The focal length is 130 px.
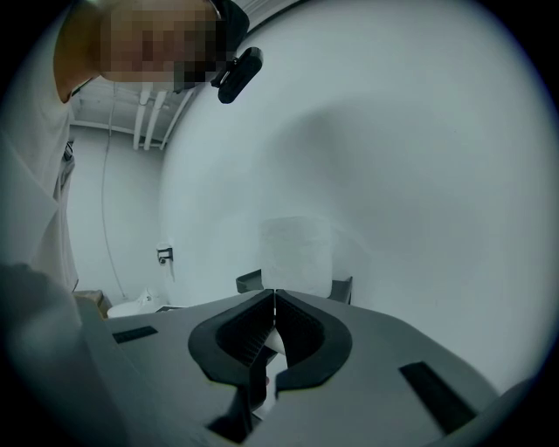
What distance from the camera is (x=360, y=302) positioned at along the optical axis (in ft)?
0.569

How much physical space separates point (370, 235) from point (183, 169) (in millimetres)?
950

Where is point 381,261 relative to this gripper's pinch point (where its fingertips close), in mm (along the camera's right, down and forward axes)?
(157, 3, 54)

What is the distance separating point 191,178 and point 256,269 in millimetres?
576

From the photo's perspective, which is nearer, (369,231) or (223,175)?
(369,231)

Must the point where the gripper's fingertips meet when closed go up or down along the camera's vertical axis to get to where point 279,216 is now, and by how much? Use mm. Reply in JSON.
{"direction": "up", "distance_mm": 67}

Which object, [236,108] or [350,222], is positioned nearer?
[350,222]

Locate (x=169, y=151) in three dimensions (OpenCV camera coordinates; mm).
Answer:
(-1314, -860, 1194)

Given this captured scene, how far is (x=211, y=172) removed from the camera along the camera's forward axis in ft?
1.451

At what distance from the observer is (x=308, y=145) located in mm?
229

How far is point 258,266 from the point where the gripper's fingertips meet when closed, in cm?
20.0

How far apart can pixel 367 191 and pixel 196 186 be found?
2.023 ft

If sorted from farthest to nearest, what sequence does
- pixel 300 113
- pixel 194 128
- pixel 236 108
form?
pixel 194 128, pixel 236 108, pixel 300 113

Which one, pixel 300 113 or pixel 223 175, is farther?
pixel 223 175

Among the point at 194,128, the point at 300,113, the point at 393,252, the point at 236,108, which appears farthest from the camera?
the point at 194,128

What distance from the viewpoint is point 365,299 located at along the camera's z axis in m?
0.169

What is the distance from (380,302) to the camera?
155 millimetres

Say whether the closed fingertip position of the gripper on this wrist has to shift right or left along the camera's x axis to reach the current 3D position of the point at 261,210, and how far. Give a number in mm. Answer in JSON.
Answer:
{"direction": "left", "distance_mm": 31}

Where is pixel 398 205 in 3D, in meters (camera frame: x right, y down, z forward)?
(0.170, -0.025, 0.148)

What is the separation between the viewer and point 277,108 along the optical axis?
0.275 meters

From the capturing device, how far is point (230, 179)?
369 mm

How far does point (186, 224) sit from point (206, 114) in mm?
623

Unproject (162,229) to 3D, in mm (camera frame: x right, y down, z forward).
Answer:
(-1177, 62, 1076)

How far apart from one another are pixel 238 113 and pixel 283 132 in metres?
0.264

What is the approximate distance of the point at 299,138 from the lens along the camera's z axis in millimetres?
241

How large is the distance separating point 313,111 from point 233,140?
0.879ft

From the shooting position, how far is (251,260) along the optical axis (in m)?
0.310
